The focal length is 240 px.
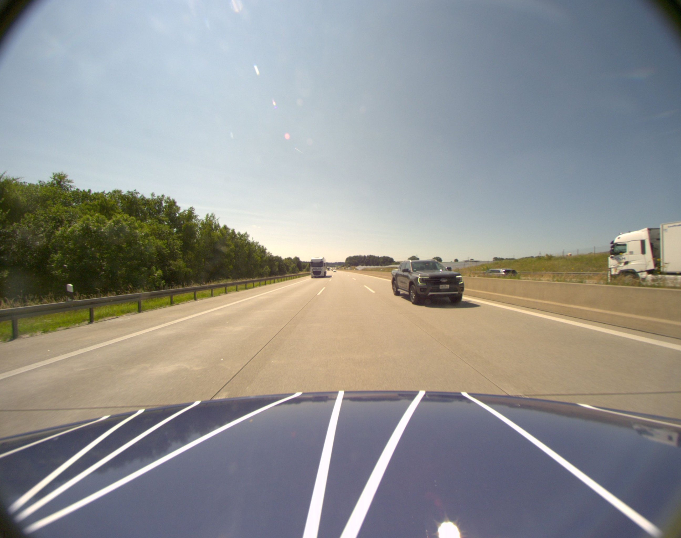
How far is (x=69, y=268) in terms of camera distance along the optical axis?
47.4 feet

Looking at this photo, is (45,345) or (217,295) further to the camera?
(217,295)

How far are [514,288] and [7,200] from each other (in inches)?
1257

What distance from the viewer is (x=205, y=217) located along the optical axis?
44.9m

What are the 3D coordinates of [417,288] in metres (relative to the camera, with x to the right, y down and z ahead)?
(4.38, 0.95, 13.80)

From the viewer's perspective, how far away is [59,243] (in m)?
16.0

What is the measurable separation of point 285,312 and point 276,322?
1.88 metres

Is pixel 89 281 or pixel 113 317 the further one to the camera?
pixel 89 281

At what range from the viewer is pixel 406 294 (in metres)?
13.8

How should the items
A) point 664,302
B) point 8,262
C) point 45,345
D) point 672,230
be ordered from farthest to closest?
point 8,262, point 672,230, point 45,345, point 664,302

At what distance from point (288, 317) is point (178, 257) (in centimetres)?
2678

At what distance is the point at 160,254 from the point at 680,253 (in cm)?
4296

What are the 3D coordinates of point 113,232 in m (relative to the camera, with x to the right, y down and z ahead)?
(-15.77, -2.71, 16.50)

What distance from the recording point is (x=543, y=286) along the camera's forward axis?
755cm

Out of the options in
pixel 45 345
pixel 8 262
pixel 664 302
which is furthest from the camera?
pixel 8 262

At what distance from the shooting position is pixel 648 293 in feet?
17.6

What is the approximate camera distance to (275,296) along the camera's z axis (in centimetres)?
1564

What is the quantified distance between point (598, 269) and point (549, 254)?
12.2 metres

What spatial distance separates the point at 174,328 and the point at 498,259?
188 ft

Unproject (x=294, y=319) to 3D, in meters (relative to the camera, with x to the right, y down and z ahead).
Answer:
(-1.62, 1.63, 8.15)

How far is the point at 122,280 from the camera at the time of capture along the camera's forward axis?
16266 mm

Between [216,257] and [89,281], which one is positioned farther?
[216,257]

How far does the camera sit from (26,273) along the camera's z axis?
17.1m
